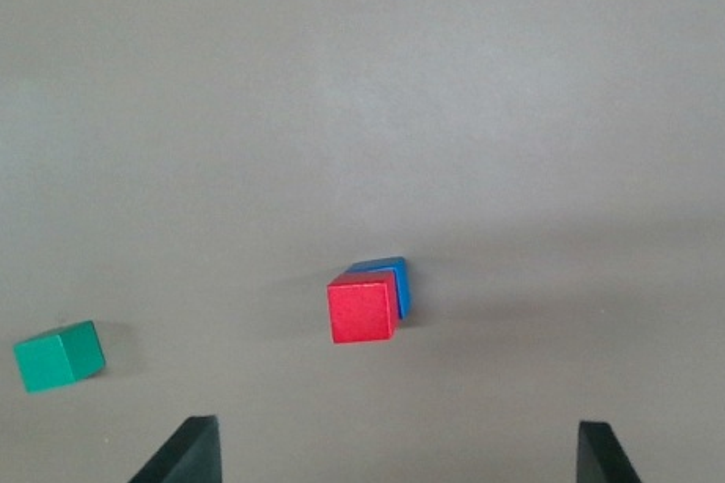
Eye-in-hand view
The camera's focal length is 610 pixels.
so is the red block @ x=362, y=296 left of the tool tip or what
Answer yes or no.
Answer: yes
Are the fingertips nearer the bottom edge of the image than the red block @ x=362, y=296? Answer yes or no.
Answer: Yes.
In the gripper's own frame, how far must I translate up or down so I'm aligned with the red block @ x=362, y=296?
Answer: The gripper should go 4.5 cm down.
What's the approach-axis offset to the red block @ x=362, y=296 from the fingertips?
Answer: Close to 32.1 cm.
